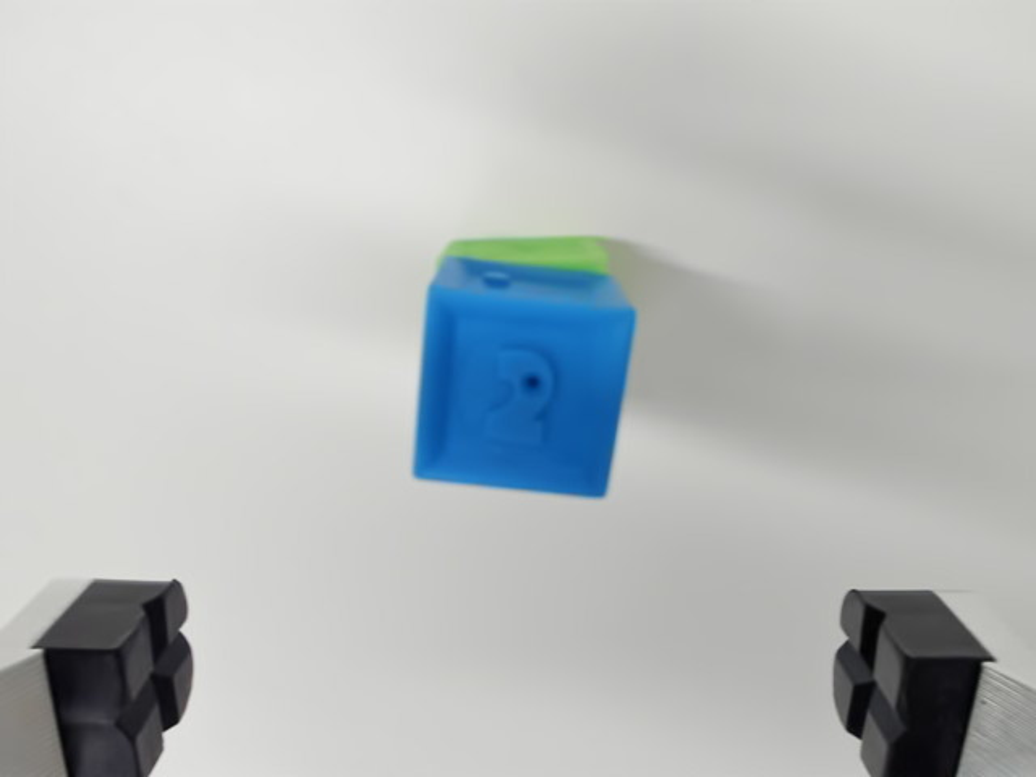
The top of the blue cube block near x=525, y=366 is 10.7 cm above the tabletop.
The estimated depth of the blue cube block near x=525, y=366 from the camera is 21.2 cm.
